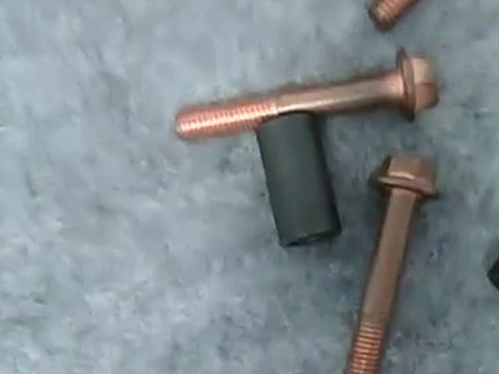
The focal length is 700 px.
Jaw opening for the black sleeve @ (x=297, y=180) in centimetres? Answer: 1.6 cm
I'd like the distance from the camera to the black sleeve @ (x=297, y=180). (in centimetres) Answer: 16.8 cm from the camera.
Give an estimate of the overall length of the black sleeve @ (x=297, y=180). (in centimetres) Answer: Best guess, 3.1 cm.
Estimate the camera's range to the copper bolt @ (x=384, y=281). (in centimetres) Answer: 17.4 cm or so.
